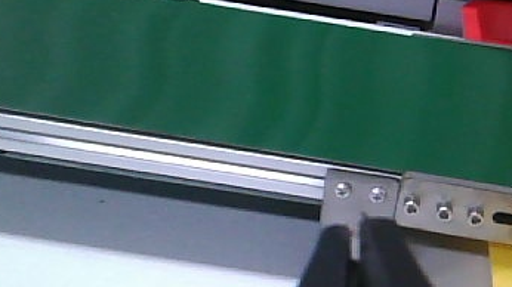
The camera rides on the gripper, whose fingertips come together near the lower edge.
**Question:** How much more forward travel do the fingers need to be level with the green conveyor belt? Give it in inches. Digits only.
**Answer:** 10.3

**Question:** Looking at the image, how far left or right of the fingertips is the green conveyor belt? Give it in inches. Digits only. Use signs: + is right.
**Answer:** -3.6

